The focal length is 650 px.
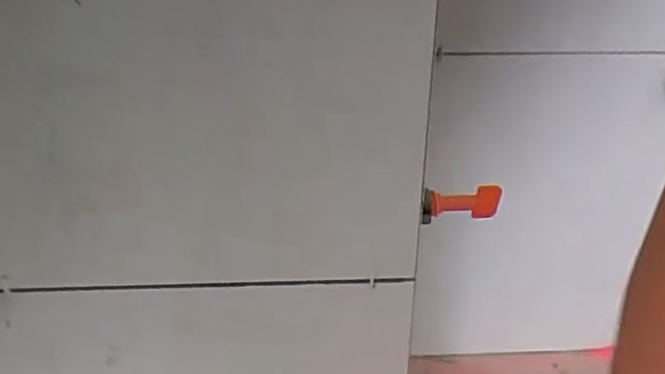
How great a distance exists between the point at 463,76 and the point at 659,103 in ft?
0.768

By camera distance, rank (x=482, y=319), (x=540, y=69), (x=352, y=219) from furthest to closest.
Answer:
1. (x=482, y=319)
2. (x=540, y=69)
3. (x=352, y=219)

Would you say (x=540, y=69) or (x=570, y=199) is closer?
(x=540, y=69)

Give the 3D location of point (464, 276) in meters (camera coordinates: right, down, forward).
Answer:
(0.172, 0.117, 0.845)

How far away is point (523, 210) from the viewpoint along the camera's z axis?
0.795 m

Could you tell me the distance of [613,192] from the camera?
789 millimetres

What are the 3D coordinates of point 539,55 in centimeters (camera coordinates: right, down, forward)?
(21.7, -13.8, 67.9)

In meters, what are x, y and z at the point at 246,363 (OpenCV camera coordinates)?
(-0.046, 0.094, 0.344)

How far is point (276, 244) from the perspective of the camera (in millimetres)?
448

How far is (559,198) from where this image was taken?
2.588ft

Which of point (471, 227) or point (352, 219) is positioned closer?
point (352, 219)

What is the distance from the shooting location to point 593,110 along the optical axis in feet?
2.371

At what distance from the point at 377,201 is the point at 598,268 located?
516 mm

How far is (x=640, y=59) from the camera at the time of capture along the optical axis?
0.688m

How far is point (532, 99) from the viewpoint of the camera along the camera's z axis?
0.710m

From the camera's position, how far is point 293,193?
423 mm

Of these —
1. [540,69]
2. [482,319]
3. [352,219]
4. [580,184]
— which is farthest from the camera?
[482,319]

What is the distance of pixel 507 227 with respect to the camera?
80.6 cm

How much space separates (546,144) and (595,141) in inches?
2.28

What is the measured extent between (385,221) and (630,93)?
0.423 meters

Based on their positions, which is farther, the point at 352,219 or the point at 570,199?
the point at 570,199

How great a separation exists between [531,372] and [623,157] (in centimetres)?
29.4

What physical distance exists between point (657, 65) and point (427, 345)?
0.442 meters
